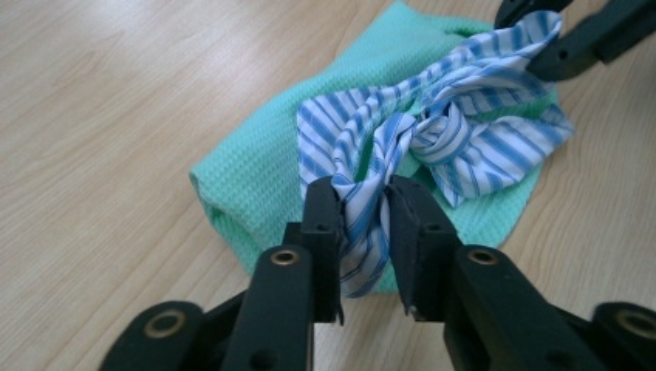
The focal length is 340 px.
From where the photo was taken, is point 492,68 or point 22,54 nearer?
point 492,68

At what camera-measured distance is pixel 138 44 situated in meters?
0.233

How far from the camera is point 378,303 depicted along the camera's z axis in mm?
133

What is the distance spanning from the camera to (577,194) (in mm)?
147

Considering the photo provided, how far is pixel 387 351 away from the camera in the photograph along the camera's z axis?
0.124 metres

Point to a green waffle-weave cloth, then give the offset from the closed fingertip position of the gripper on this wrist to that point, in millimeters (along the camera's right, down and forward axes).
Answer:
(280, 155), offset (-29, -18, 20)

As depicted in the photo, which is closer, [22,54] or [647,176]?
[647,176]

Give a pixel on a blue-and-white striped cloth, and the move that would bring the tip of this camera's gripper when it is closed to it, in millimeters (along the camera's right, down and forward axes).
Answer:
(433, 130), offset (28, -26, 7)

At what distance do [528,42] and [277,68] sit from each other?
134 mm

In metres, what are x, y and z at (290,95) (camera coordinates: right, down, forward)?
(-0.016, -0.041, 0.151)

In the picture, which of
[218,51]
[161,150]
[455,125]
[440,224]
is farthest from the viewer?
[218,51]

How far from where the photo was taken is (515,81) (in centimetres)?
13.5

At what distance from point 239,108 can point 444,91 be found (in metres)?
0.115

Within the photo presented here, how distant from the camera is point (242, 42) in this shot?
0.223 m

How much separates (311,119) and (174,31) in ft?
0.530

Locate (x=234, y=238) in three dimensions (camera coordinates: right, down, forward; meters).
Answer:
(-0.037, 0.021, 0.133)

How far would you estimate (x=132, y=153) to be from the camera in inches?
7.27

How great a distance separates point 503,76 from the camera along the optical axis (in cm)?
13.2

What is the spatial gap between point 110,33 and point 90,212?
0.150 m
